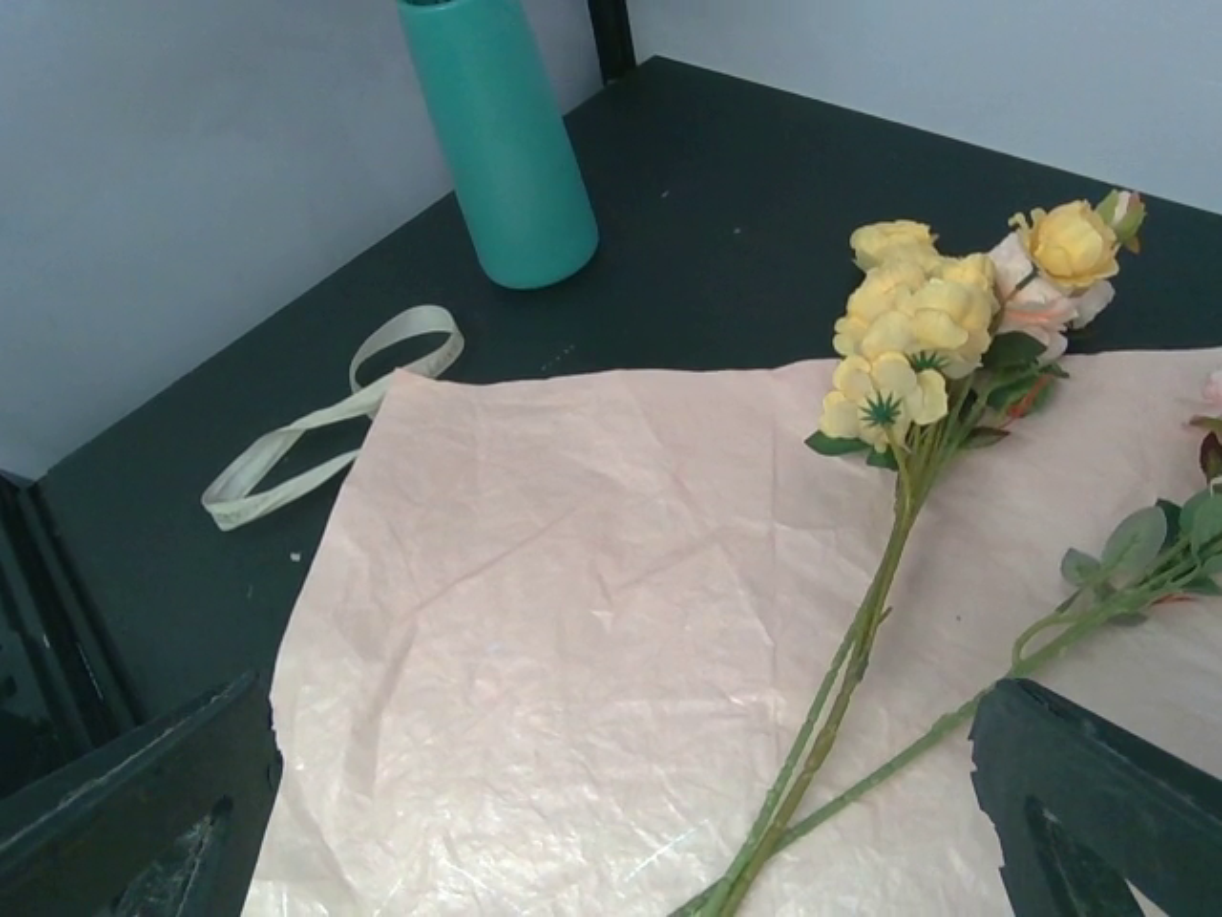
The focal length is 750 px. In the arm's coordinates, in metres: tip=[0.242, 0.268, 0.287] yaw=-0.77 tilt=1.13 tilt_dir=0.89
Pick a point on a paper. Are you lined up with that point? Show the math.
Paper: pixel (573, 633)
Spot straight below the gripper: below the image
Offset right in the image ≈ -0.075 m
Offset up in the image ≈ 0.145 m
Image right, in the arm's axes = (cos(yaw), sin(yaw)) = (cos(-0.77), sin(-0.77)) = (0.718, -0.696)
Image up, in the arm's axes = (-sin(yaw), cos(yaw)) = (0.696, 0.718)
Move = offset right * image right + offset up * image up = -0.075 * (0.718, -0.696) + 0.145 * (0.696, 0.718) = (0.047, 0.156) m
Goal = tip + move = (0.242, 0.268) + (0.047, 0.156) = (0.289, 0.424) m
Distance to move = sqrt(0.047^2 + 0.156^2) = 0.163 m
Lined up (within 0.02 m)? 0.163 >= 0.02, so no
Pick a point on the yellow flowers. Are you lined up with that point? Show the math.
Yellow flowers: pixel (919, 335)
Spot straight below the gripper: below the image
Offset right in the image ≈ 0.118 m
Offset up in the image ≈ 0.246 m
Image right, in the arm's axes = (cos(yaw), sin(yaw)) = (cos(-0.77), sin(-0.77)) = (0.718, -0.696)
Image up, in the arm's axes = (-sin(yaw), cos(yaw)) = (0.696, 0.718)
Move = offset right * image right + offset up * image up = 0.118 * (0.718, -0.696) + 0.246 * (0.696, 0.718) = (0.256, 0.094) m
Goal = tip + move = (0.242, 0.268) + (0.256, 0.094) = (0.498, 0.362) m
Distance to move = sqrt(0.256^2 + 0.094^2) = 0.273 m
Lined up (within 0.02 m)? 0.273 >= 0.02, so no
